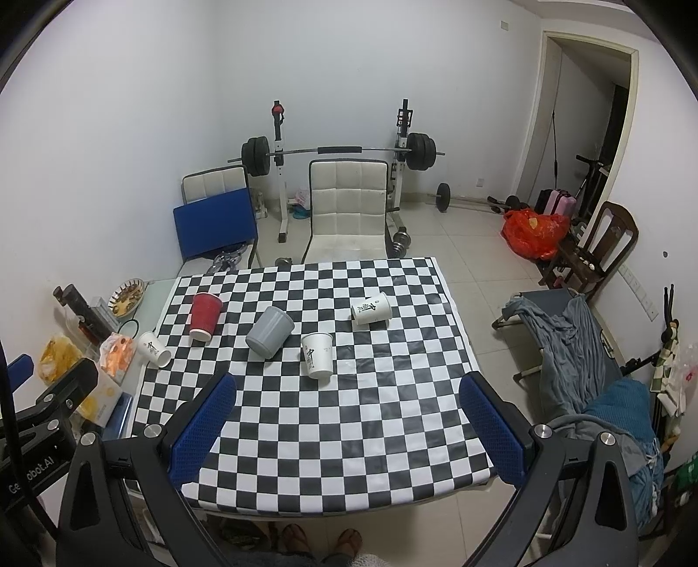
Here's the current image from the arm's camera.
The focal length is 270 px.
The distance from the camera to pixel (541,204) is 240cm.
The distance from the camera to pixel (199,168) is 144cm.
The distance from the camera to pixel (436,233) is 224cm.
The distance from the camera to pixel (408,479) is 44cm.
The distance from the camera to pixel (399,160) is 200cm.
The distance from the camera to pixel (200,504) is 37cm.
